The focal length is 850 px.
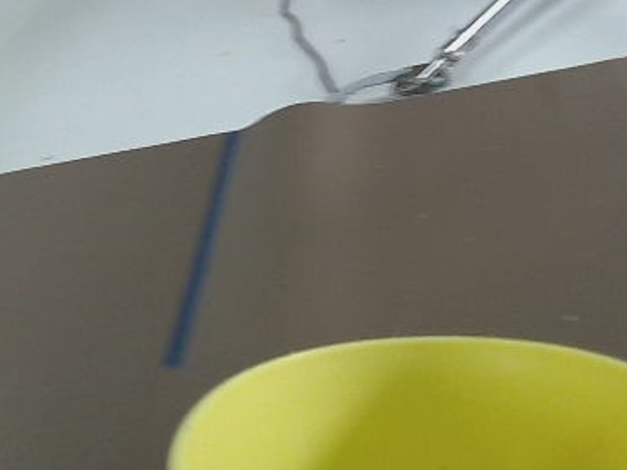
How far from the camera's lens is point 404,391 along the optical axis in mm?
129

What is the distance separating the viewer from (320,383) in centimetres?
12.8

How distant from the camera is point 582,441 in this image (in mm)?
123

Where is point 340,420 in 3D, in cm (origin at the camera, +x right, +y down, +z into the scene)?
(0.4, 2.8, 13.0)

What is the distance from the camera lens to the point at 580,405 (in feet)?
0.398

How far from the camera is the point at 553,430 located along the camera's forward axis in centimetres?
12.5

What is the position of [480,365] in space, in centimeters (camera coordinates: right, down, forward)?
(2.5, 1.9, 12.5)

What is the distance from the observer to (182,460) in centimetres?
11.7

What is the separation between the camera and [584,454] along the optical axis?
0.405 feet

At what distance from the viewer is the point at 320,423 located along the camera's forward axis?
0.427ft

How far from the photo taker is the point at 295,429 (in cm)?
12.9
